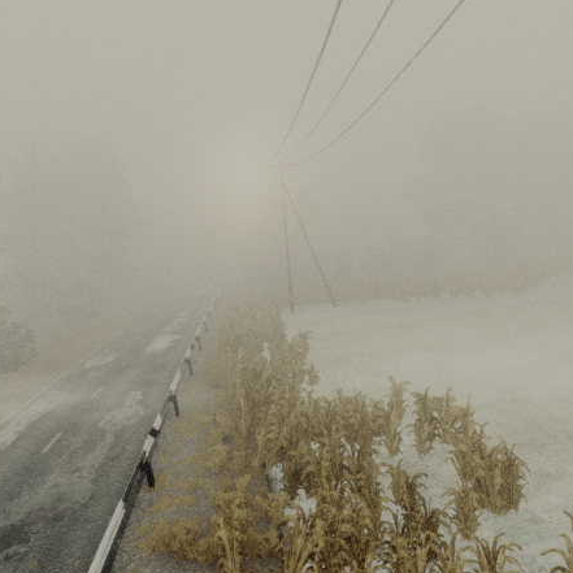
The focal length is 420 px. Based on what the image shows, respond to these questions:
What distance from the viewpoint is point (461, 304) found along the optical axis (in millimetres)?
30349

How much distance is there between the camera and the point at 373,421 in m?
12.6

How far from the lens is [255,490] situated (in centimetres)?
1065

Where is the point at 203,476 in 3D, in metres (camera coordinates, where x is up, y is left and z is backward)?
(-5.44, 2.38, -11.53)

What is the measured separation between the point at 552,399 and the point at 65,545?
15.4 meters

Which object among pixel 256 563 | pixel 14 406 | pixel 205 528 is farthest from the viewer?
pixel 14 406

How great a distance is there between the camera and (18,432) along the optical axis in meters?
16.0

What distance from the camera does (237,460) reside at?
11414mm

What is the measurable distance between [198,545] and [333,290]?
29.2 meters

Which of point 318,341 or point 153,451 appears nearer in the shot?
point 153,451

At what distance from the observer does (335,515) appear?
7.40 m

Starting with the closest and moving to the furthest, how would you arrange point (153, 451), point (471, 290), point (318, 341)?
point (153, 451) → point (318, 341) → point (471, 290)

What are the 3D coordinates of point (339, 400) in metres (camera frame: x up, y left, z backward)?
(-3.80, -1.74, -13.52)

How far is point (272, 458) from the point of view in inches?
456

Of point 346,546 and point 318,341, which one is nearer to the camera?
point 346,546

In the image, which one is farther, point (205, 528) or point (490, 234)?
point (490, 234)

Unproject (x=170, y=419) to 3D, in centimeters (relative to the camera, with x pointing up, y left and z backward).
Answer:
(-519, 450, -1579)
